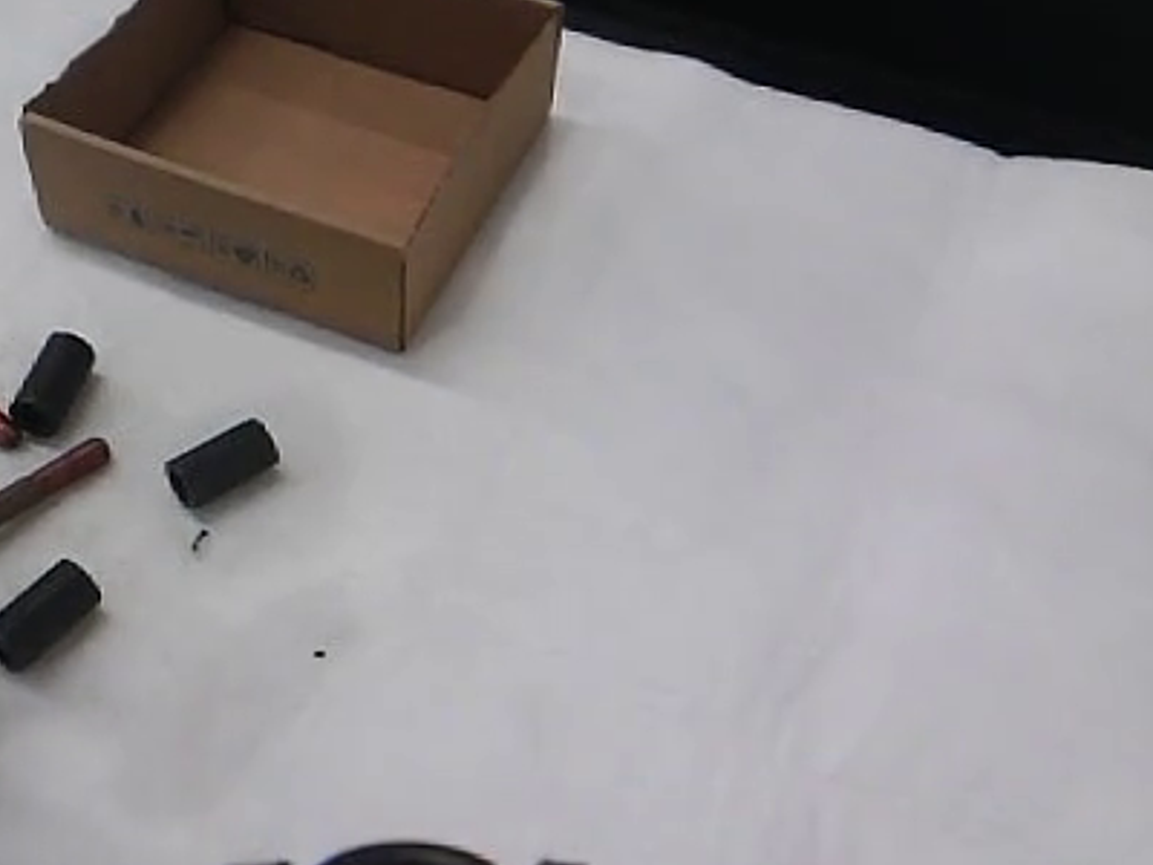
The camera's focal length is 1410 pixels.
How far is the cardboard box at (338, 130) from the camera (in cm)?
50.9
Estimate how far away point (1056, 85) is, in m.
0.61
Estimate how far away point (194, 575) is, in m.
0.43
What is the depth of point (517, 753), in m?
0.40
